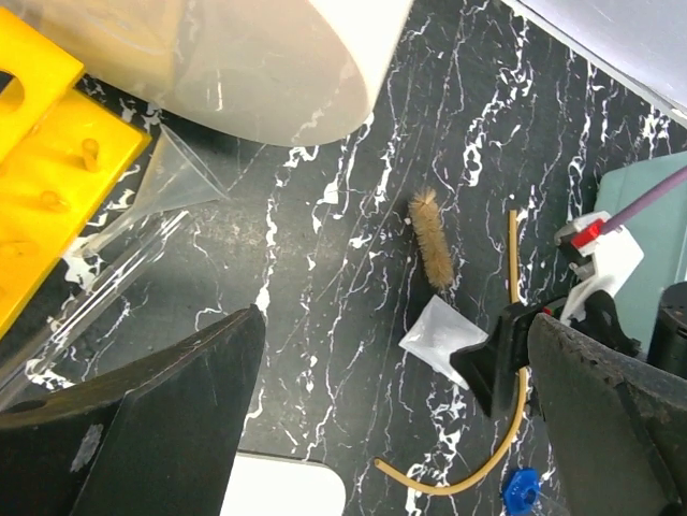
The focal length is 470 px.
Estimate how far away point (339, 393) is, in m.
0.412
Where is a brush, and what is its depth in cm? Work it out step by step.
Position in the image: (425, 209)
Edge pixels: (419, 191), (443, 289)
Size in pixels = √((443 − 419)² + (289 − 191)²) = 101 px
Real size ≈ 9.7 cm
Depth = focal length × real size ÷ size in pixels = 470 × 9.7 ÷ 101 = 45.1 cm
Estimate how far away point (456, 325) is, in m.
0.458
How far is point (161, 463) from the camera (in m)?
0.087
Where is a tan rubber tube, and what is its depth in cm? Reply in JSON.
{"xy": [432, 489], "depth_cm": 46.6}
